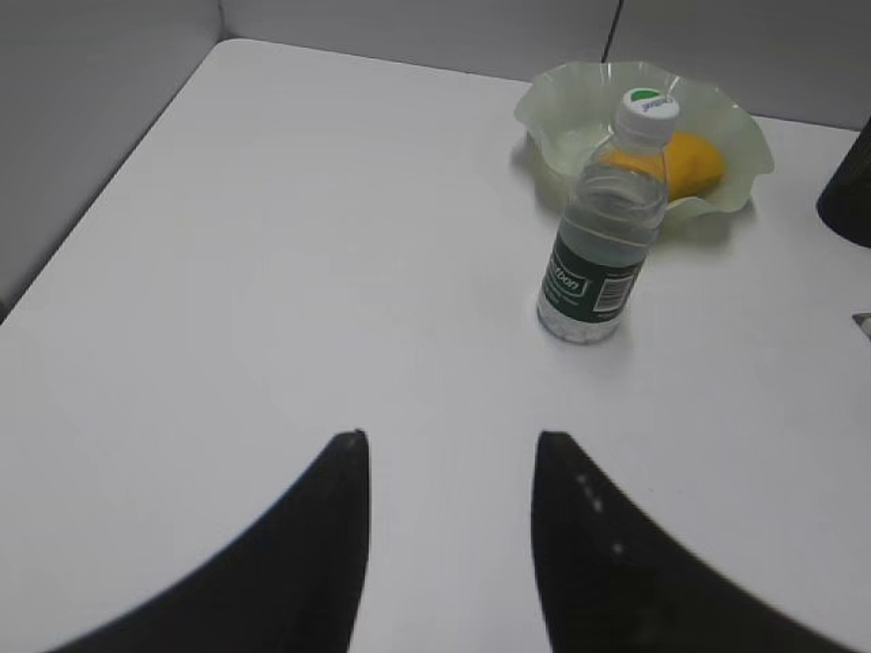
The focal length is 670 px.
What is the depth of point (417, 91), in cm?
66.7
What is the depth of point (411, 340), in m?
0.452
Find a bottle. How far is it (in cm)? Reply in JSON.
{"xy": [615, 211], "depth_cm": 37.8}
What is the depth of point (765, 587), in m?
0.360
